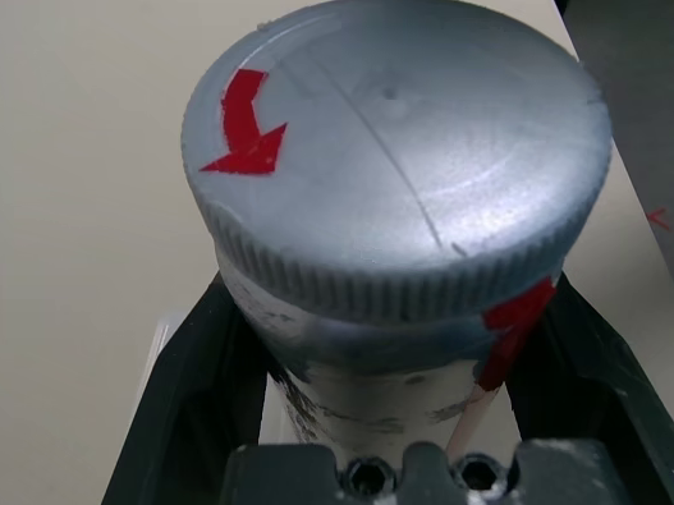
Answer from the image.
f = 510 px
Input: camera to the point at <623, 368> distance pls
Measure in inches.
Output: Approximately 3.0 inches
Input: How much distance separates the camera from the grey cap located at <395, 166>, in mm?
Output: Approximately 65 millimetres
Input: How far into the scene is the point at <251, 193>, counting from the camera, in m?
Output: Approximately 0.064 metres
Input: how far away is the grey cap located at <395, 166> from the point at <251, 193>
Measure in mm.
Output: Approximately 19 millimetres
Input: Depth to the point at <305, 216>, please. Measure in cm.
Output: Approximately 6.2 centimetres
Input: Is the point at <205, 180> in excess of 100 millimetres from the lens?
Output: No
